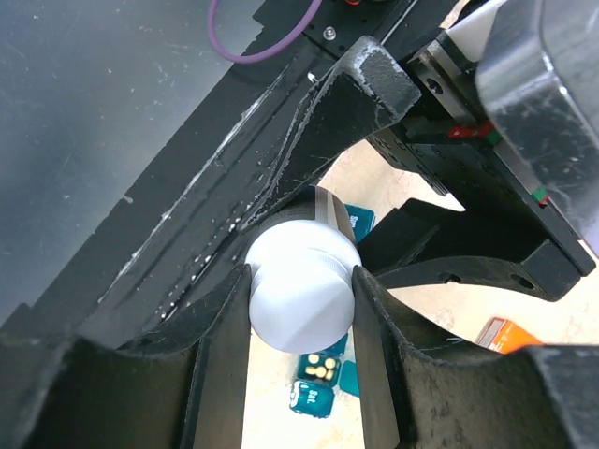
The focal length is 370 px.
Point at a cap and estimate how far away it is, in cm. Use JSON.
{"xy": [302, 295], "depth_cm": 12.7}
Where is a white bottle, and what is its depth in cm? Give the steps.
Location: (302, 257)
Endpoints: (252, 274), (354, 266)
Span in the image = √((354 - 252)² + (274 - 266)²) = 102 px
Real span ≈ 3.9 cm
Depth = focal length · real span / span in the image = 370 · 3.9 / 102 = 14.1 cm
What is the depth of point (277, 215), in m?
0.16
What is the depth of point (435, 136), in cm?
12.3
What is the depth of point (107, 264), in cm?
36.9
